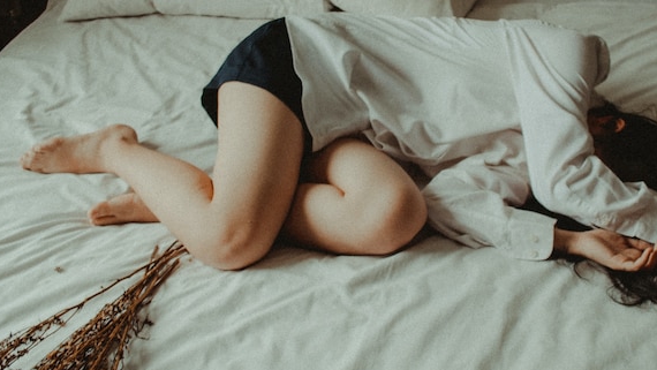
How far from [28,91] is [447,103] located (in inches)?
40.6

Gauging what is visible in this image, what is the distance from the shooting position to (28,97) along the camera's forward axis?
5.55 ft

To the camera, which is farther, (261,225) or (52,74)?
(52,74)

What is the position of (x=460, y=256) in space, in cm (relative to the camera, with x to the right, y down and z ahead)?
(21, 12, 113)

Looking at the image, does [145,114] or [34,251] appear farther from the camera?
[145,114]

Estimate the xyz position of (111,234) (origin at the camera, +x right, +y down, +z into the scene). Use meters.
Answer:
(-0.37, 0.08, 1.26)

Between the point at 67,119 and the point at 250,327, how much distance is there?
0.82 m

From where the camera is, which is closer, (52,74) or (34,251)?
(34,251)

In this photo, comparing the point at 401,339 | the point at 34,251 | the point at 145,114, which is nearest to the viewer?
the point at 401,339

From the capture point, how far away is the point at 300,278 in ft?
3.65

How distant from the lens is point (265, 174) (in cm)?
117

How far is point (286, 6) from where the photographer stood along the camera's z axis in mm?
1938

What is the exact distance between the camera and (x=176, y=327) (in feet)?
3.41

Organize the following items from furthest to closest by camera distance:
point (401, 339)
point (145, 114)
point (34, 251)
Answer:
point (145, 114) → point (34, 251) → point (401, 339)

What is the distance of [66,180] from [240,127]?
1.30ft

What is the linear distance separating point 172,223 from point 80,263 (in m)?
0.16

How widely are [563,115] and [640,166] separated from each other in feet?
0.75

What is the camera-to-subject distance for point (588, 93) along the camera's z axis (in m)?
1.16

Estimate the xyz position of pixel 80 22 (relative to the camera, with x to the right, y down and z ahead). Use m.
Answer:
(-0.71, -0.47, 2.09)

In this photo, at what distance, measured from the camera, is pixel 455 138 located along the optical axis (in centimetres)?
122

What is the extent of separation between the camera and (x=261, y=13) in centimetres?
197

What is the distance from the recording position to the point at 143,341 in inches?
40.2

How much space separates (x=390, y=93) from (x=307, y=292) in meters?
0.41
